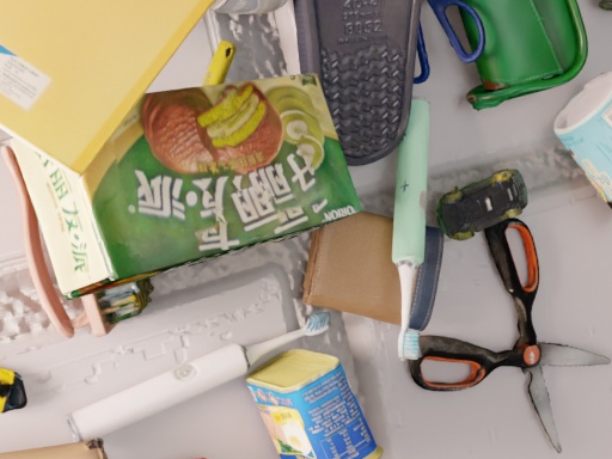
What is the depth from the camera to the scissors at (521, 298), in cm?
98.5
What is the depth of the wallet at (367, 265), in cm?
90.4
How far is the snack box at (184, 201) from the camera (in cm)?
76.1
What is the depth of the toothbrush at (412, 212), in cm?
88.9
